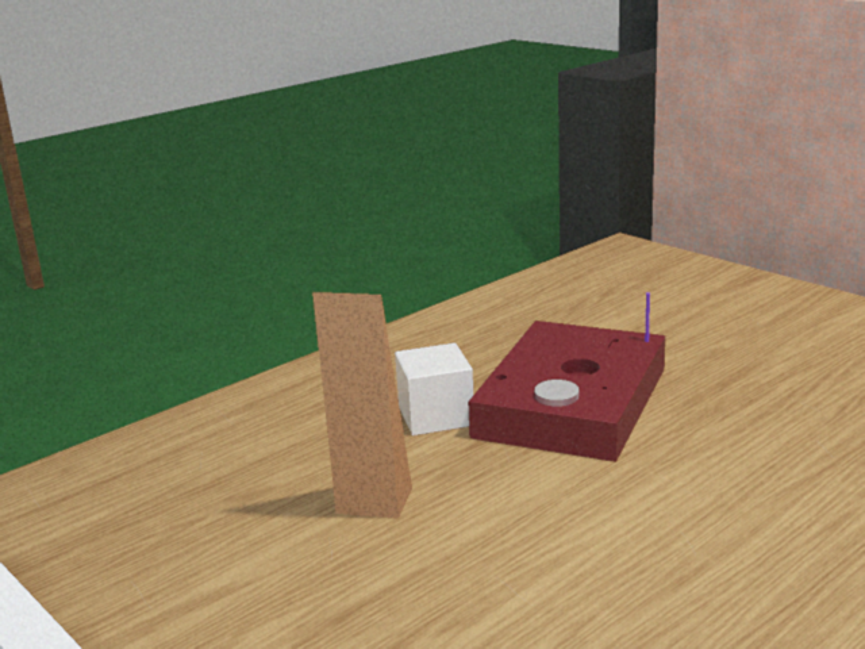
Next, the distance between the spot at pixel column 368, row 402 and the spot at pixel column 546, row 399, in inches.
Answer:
7.6 inches
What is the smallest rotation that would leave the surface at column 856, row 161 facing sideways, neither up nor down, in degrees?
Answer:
0°
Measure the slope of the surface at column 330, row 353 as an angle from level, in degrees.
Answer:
90°
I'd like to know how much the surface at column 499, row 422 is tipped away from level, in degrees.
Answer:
90°
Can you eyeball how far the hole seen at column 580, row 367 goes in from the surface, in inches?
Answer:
0.6 inches
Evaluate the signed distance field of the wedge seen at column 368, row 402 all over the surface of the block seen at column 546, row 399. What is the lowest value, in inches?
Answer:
3.8 inches
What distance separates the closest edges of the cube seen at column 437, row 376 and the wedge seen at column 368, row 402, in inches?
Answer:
3.5 inches
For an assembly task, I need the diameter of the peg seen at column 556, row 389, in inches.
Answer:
1.6 inches
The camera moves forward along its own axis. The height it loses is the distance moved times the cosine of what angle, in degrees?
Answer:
67°
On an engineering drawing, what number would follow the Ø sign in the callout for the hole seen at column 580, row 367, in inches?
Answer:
1.5 inches
